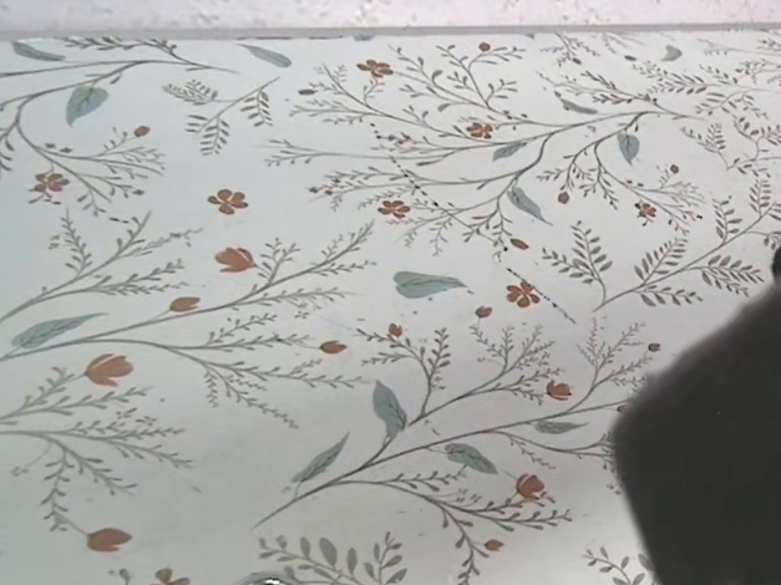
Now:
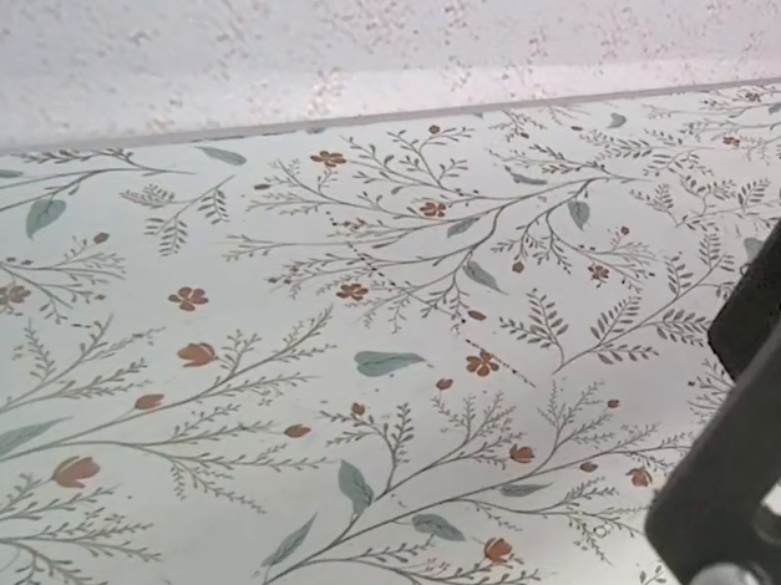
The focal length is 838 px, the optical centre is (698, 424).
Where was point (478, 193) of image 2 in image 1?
[527, 117]
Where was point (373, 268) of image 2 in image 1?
[416, 186]
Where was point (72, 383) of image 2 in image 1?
[108, 279]
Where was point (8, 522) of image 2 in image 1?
[39, 414]
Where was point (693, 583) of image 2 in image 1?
moved
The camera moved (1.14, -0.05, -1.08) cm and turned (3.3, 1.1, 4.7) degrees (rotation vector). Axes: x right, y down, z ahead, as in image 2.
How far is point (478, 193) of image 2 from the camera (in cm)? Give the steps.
Match in image 1: (527, 117)
Lens distortion: small, but non-square pixels can throw off triangulation
Depth ≈ 52.9 cm
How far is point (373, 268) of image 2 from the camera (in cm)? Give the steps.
Match in image 1: (416, 186)
Lens distortion: small, but non-square pixels can throw off triangulation
Depth ≈ 45.5 cm
